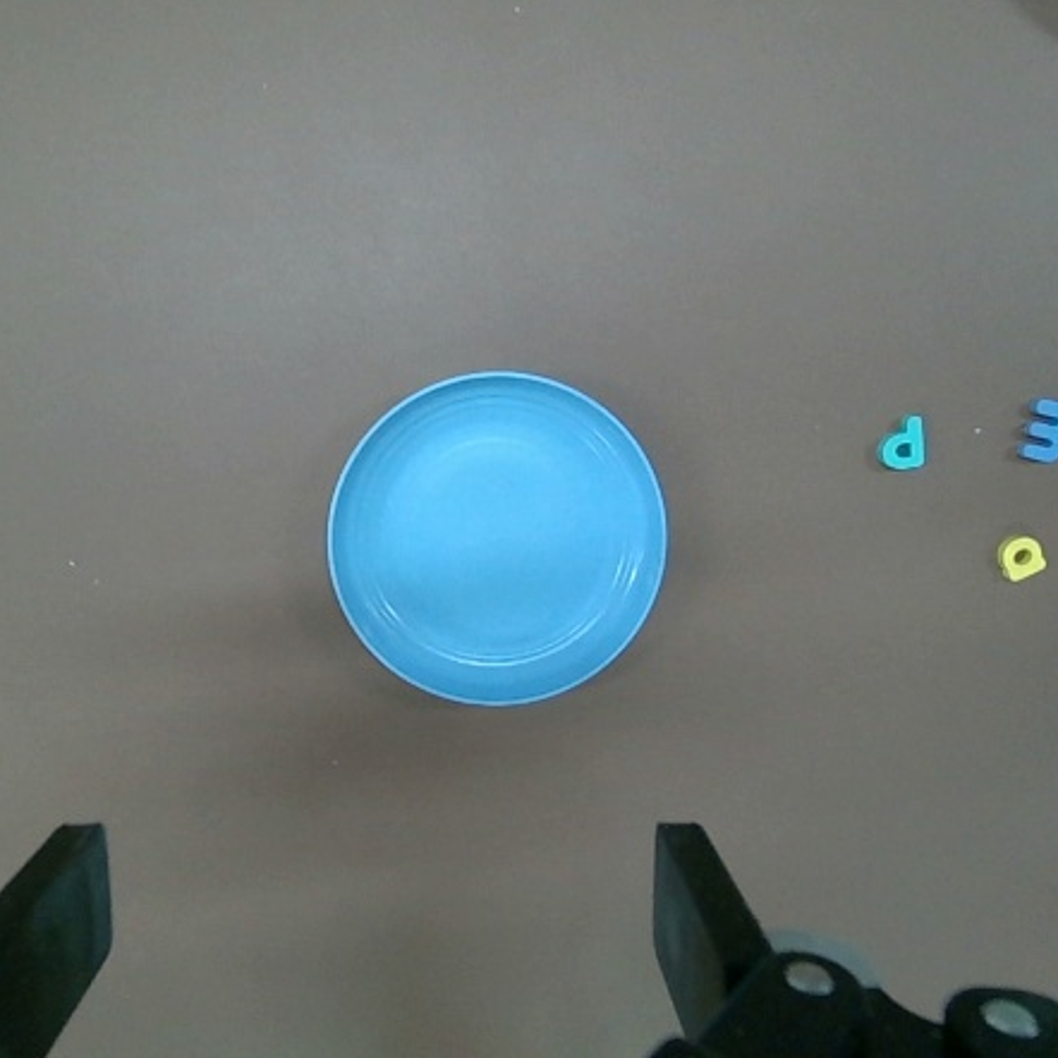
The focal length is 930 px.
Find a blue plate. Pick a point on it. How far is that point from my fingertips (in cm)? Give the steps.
Where the fingertips would meet: pixel (384, 844), depth ≈ 16.4 cm
Blue plate: pixel (496, 508), depth ≈ 55.8 cm
Ahead = object depth - fingertip depth = 55.8 - 16.4 = 39.4 cm
Right of the fingertips ≈ 4.2 cm
Down from the fingertips ≈ -5.3 cm
Distance = √(ahead² + right² + down²) = √(39.4² + 4.2² + (-5.3)²) = 40.0 cm
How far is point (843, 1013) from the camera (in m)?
0.098
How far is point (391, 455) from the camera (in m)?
0.547
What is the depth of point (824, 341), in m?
0.555
